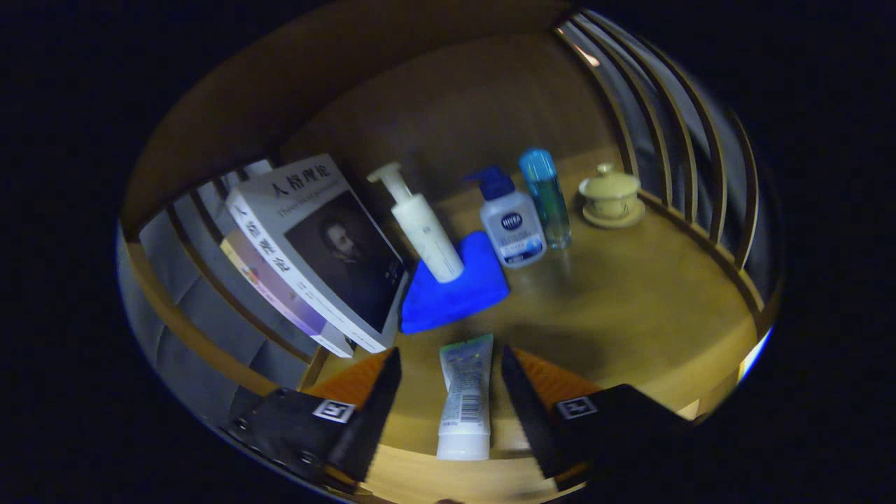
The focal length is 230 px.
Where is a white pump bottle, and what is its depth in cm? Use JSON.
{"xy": [423, 225], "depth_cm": 24.8}
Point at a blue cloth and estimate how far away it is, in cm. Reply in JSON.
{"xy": [455, 288], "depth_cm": 26.0}
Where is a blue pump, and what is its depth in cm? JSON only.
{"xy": [514, 225], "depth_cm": 22.8}
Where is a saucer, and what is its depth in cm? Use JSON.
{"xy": [613, 222], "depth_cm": 23.0}
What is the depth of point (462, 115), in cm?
24.3
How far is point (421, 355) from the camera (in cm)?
22.7
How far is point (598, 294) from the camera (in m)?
0.190
